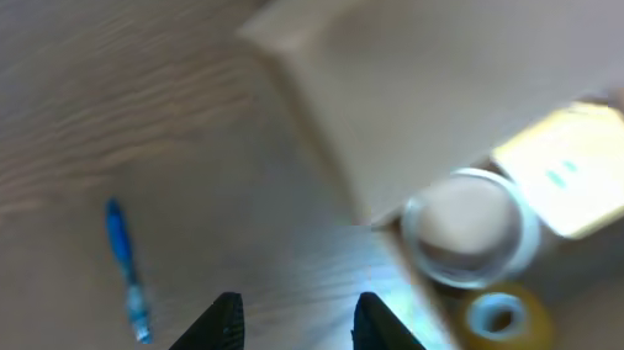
Q1. How far off is the point at (384, 19) from whoever took this picture? I need it in millimetres.
A1. 255

Q2. Tell me how far into the scene the point at (538, 229) sits, measured from the camera. I need it in millimetres.
A2. 297

Q3. camera to the point at (533, 329) longer than camera to the point at (130, 249)? Write 1 for yes and 0 for no.
A3. 0

Q4. What is the distance between the point at (116, 210) and the point at (384, 19), measured point to point? I need it in millimetres.
A4. 289

Q5. Please determine how far apart the point at (389, 113) and the point at (538, 229) are. I need it in millimetres.
A5. 148

Q6. How far back from the lens is the point at (541, 314)? I need it in millimetres.
A6. 265

